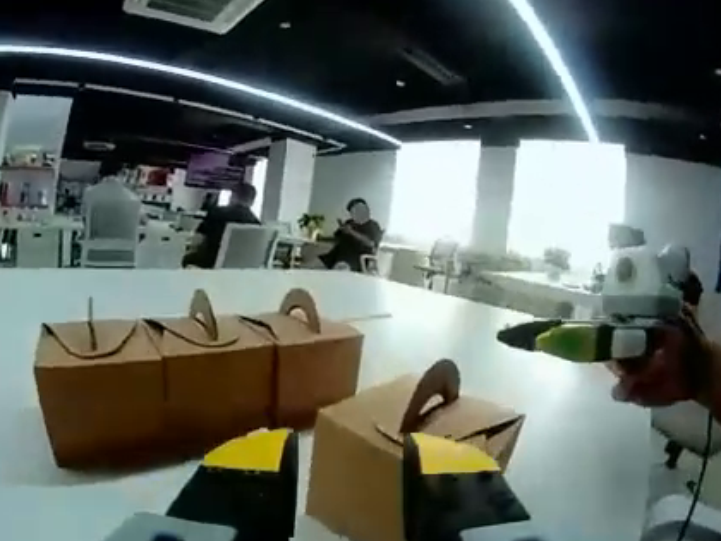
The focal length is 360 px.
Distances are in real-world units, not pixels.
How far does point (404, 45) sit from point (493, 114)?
1.501 m

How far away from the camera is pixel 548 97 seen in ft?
10.692

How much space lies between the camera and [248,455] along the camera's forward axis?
8.9 cm

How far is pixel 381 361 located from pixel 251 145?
599.0 centimetres

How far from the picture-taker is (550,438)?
1.038 feet

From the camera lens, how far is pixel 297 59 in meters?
3.155

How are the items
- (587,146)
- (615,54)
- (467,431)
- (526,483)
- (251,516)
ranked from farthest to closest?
(587,146) → (615,54) → (526,483) → (467,431) → (251,516)

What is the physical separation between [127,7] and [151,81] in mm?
2003

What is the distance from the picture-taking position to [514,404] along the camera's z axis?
40.0 centimetres

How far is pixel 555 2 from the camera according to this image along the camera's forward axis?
1667mm

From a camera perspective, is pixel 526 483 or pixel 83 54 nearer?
pixel 526 483

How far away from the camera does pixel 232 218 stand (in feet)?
7.535

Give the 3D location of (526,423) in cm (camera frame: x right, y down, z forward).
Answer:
(18.8, 17.0, 35.0)

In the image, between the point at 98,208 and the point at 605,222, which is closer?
the point at 98,208

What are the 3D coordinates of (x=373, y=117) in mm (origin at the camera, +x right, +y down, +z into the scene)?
(198, -2139, 4764)

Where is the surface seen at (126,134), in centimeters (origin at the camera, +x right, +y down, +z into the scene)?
(-357.1, -210.3, 442.4)

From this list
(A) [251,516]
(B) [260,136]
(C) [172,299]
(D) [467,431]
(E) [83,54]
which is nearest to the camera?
(A) [251,516]

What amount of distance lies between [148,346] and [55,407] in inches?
3.42

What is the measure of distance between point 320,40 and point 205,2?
1204 millimetres

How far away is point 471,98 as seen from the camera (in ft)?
12.308

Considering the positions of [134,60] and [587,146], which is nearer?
[134,60]

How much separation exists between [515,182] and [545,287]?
2.321 meters

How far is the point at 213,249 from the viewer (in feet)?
7.308
